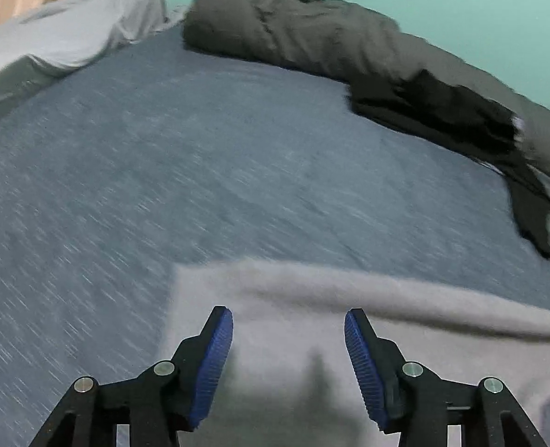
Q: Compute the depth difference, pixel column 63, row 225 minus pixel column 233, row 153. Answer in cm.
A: Estimated -11.8cm.
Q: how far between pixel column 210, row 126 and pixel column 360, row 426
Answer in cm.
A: About 38.8cm, straight-line.
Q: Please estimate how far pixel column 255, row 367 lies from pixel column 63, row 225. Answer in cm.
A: Just about 22.3cm.
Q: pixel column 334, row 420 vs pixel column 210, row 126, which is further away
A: It's pixel column 210, row 126.
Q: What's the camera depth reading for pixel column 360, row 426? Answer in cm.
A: The depth is 16.0cm.
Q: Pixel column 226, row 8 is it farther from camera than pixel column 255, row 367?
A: yes
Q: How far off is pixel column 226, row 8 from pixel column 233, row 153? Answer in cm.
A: My estimate is 42.6cm.
